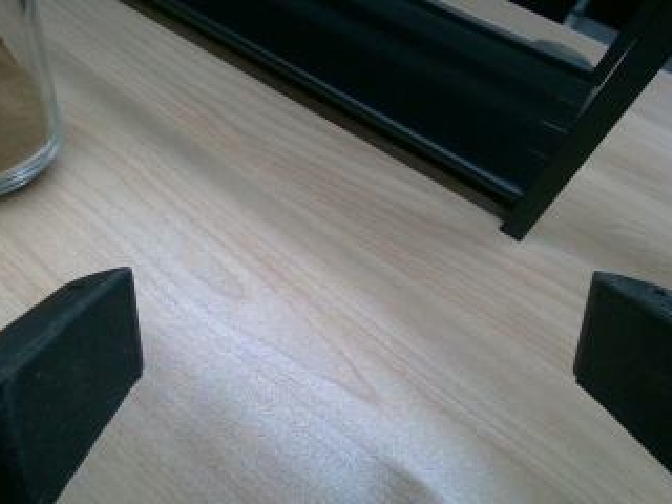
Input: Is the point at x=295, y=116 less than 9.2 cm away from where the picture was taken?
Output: no
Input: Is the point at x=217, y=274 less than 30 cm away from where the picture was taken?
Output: yes
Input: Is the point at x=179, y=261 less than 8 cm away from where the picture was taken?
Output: no
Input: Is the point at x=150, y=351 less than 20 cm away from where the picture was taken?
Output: yes
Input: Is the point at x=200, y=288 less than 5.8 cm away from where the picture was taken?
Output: no
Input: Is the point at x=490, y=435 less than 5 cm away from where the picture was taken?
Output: no
